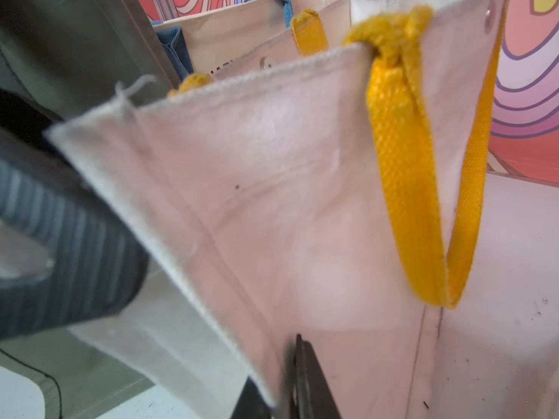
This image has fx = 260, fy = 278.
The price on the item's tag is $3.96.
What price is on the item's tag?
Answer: The price on the tag is $3.96.
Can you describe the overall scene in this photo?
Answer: A close-up view shows a pale pink, fabric-like bag with a bright strap handle knotted at its rim, standing on a light surface. Dark gripper parts appear at the left and bottom of the view. Behind the bag are more bags and colourful, swirling printed patterns.
What's farther from the viewpoint: point x=270, y=110 or point x=56, y=378? Answer in JSON.
Answer: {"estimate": "point x=56, y=378"}
I need to know: is the point at x=291, y=200 over 190mm from the camera? Answer in JSON.
Answer: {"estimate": false}
Give me the direct distance from the point at x=291, y=200 to point x=129, y=130. In mm, please. No need to be exact. Answer in JSON.
Answer: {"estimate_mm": 44}
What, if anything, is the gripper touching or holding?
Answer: The pale pink bag, apparently by its side
How far into the scene is point x=129, y=130, counting from the camera, in mm? No need to be exact. Answer in JSON.
Answer: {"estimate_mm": 50}
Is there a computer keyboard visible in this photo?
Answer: No, there is no keyboard in view.
